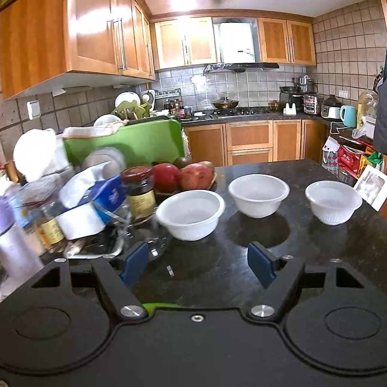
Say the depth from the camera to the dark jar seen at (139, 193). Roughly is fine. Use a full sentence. The z-distance from the camera to the dark jar seen at (139, 193) is 39 cm.
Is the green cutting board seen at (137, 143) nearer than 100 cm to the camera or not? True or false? true
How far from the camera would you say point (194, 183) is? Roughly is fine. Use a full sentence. Point (194, 183) has a depth from the camera of 49 cm.
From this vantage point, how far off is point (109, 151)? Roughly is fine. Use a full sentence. Point (109, 151) appears at a camera distance of 55 cm.
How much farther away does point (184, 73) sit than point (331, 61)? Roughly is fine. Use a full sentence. Relative to point (331, 61), point (184, 73) is further back by 72 cm.
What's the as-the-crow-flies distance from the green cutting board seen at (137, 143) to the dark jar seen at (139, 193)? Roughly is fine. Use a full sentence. distance from the green cutting board seen at (137, 143) to the dark jar seen at (139, 193) is roughly 29 cm
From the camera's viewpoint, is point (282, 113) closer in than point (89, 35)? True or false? false
